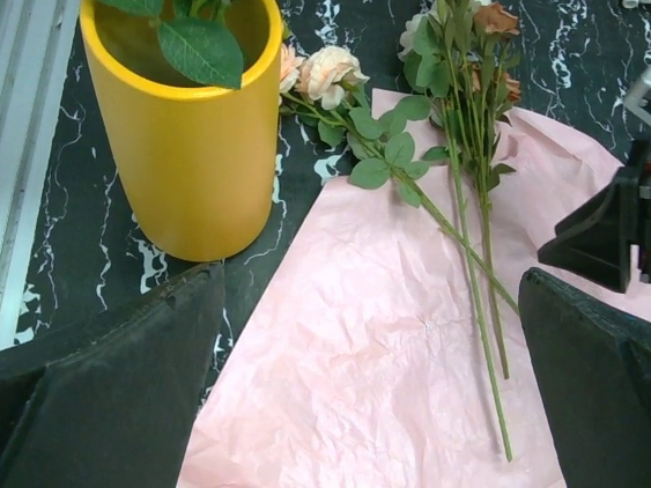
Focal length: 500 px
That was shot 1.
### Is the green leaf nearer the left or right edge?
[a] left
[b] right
a

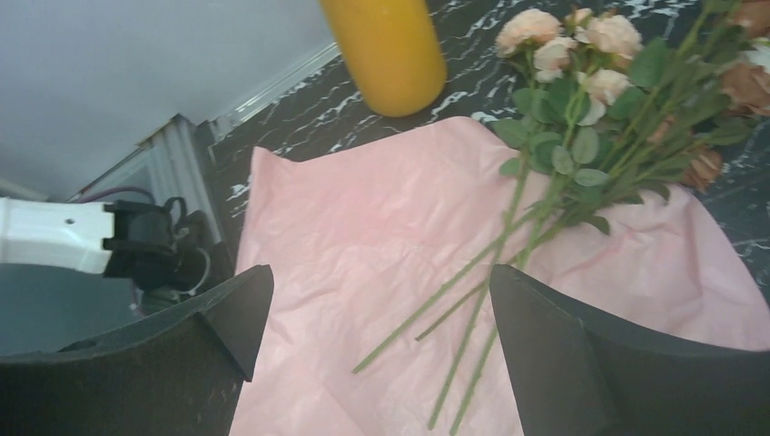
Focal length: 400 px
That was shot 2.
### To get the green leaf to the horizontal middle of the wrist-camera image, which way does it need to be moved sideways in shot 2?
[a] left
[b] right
a

